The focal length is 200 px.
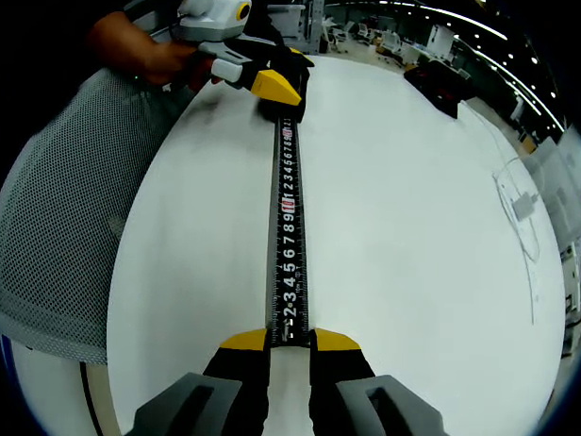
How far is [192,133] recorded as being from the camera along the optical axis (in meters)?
0.222

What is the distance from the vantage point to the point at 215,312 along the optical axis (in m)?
0.124

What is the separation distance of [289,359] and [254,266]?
0.235 ft

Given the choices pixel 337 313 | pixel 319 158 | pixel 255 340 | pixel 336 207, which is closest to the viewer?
pixel 255 340

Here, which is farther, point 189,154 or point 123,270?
point 189,154

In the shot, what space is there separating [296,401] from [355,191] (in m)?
0.184

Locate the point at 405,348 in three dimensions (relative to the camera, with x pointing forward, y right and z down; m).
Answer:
(0.114, 0.091, 0.101)

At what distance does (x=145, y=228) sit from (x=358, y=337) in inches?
8.04

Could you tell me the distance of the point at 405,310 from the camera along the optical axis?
0.129 m

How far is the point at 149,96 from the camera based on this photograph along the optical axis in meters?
0.210

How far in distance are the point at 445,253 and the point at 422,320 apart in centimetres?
7.4

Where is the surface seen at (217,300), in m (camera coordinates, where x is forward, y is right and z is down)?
(0.129, -0.053, 0.059)

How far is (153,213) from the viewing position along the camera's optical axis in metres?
0.161

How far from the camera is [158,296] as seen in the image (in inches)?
4.92

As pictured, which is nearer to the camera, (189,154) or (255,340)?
(255,340)

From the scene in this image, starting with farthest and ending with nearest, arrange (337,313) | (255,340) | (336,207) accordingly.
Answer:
(336,207) → (337,313) → (255,340)

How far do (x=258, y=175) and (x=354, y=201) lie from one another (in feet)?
0.302

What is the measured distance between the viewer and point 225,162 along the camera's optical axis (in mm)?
193

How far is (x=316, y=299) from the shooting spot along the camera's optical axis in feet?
0.436

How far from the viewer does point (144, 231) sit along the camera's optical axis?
151mm

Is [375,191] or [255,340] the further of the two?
[375,191]

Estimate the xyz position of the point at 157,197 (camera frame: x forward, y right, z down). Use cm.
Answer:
(17.0, -13.5, -2.3)

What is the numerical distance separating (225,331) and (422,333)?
0.513 ft
